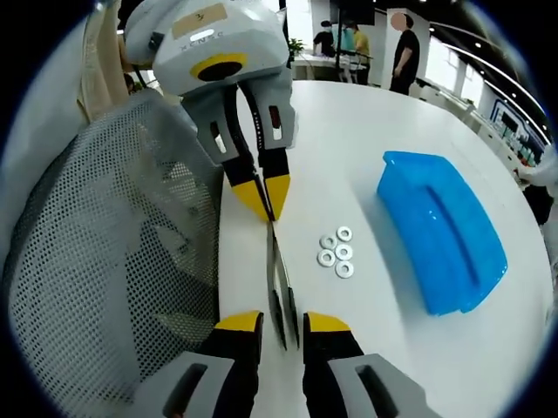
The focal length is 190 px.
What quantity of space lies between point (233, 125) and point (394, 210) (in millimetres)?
169

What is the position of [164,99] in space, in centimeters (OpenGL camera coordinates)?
(-14.1, 15.0, -15.0)

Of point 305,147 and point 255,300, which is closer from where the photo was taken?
point 255,300

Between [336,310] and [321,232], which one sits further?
[321,232]

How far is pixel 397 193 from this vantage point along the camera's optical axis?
0.15 meters

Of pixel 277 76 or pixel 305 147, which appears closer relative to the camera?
pixel 277 76

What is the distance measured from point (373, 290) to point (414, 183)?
158 mm

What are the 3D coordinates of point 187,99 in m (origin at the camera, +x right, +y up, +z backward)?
(-0.066, 0.088, -0.096)

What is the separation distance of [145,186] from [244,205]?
0.11 meters

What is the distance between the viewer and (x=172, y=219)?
16.0 centimetres

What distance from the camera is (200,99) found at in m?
0.10

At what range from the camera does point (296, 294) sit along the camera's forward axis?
137 millimetres

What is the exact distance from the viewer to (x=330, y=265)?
0.487 ft

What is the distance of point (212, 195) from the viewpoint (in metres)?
0.21

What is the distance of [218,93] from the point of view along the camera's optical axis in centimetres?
9.9

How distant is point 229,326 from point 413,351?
0.492 feet

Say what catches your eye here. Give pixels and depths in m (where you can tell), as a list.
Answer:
- blue container (439,227)
- metal tweezers (277,270): 0.149 m

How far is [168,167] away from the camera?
0.16 meters
